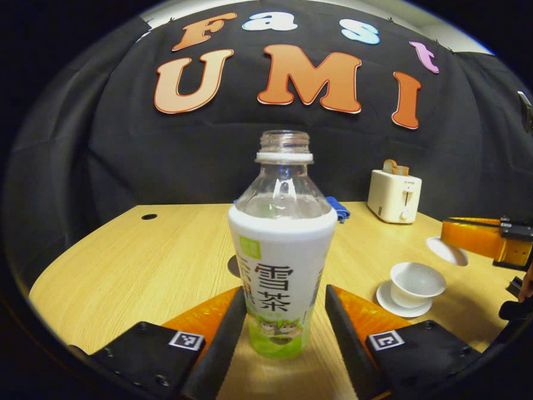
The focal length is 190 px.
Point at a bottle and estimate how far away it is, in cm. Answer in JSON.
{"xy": [281, 215], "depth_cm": 8.6}
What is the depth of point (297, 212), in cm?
8.7
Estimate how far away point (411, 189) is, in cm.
45.6
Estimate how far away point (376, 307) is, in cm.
10.0
